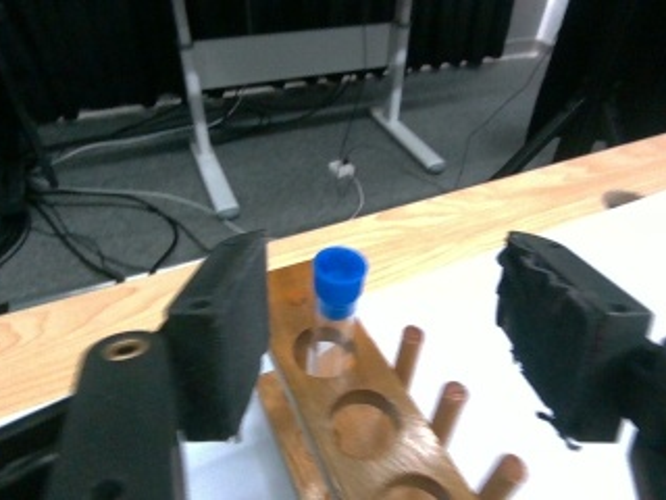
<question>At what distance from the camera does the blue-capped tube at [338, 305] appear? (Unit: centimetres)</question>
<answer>13.2 centimeters</answer>
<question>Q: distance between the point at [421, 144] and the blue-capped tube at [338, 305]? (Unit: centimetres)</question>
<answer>158.2 centimeters</answer>
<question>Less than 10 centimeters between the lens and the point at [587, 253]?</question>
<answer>no</answer>
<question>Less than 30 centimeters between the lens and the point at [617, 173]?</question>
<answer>no</answer>
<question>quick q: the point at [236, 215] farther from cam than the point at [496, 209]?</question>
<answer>yes</answer>
